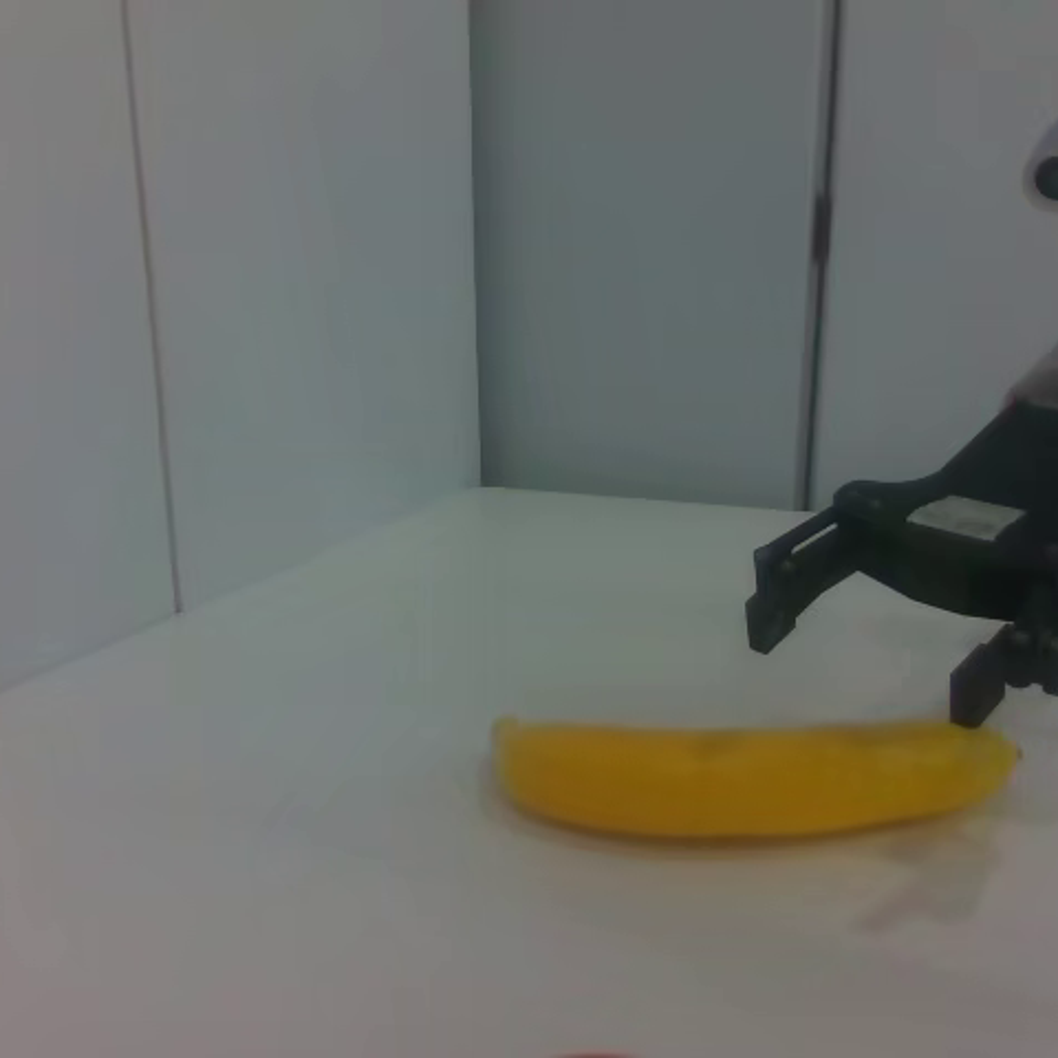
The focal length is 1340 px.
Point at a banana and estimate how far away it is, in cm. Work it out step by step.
Pixel: (737, 776)
Endpoints: (499, 778), (1003, 783)
Size in pixels = √((1003 - 499)² + (783 - 778)²) = 504 px
Actual size ≈ 18.1 cm
Distance = focal length · actual size / size in pixels = 1340 · 18.1 / 504 = 48.1 cm
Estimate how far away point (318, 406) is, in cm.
87.6
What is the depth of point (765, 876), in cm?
45.1
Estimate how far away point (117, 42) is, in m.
0.680
